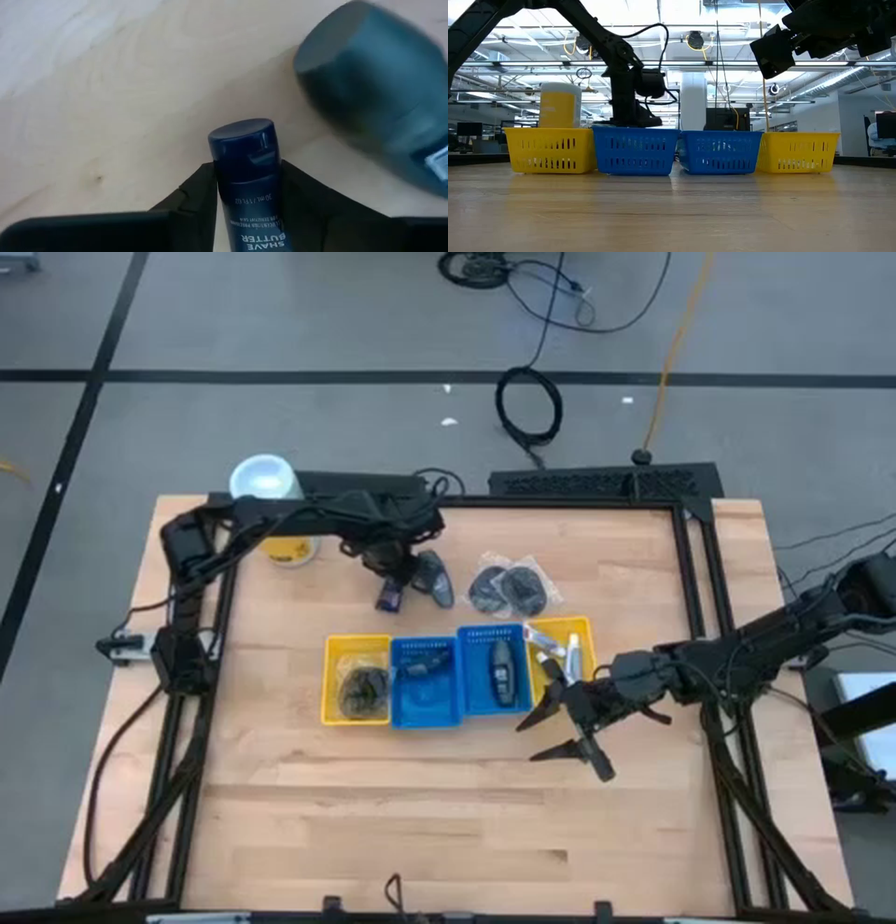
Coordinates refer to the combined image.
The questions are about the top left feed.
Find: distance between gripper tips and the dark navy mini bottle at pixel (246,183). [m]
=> roughly 0.024 m
